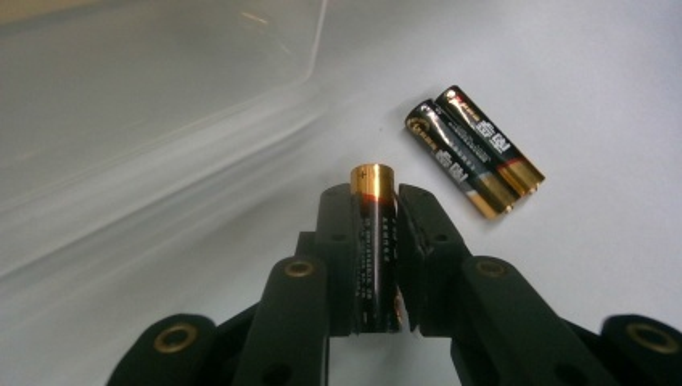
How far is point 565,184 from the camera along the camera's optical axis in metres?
0.145

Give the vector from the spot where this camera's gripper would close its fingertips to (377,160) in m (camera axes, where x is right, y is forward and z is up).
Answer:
(0.004, 0.018, 0.020)

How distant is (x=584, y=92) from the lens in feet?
0.557

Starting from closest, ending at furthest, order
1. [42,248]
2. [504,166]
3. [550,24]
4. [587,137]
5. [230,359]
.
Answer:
[230,359] < [42,248] < [504,166] < [587,137] < [550,24]

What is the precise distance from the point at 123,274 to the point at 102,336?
0.017 meters

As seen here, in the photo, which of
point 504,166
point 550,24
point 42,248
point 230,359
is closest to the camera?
point 230,359

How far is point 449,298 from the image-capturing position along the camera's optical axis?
0.074m

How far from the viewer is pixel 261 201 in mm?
116

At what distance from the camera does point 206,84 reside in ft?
0.425

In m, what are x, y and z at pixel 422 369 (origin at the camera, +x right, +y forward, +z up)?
(0.025, 0.106, -0.053)

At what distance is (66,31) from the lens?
0.126 meters

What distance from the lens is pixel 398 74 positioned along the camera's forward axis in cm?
15.0

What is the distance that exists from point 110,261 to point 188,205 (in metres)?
0.027

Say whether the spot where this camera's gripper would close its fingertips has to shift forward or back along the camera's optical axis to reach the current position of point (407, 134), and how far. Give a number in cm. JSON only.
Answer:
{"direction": "forward", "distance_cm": 2.5}

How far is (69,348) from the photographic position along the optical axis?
3.57 inches

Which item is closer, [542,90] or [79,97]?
[79,97]

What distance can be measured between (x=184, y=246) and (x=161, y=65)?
70mm

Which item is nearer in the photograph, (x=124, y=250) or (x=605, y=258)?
(x=124, y=250)

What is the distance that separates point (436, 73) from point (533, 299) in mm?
119

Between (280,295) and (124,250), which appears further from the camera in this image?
(124,250)

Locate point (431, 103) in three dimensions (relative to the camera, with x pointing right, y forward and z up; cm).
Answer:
(3.4, 12.9, 3.3)

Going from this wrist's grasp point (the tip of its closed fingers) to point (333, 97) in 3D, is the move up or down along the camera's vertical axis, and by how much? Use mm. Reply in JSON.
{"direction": "up", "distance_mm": 46}

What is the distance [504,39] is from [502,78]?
2.7 cm

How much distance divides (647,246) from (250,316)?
0.523 feet

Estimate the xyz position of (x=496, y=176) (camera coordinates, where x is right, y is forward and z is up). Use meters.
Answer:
(0.055, 0.124, 0.006)

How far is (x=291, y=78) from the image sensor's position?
0.138 meters

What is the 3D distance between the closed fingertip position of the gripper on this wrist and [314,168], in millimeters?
28
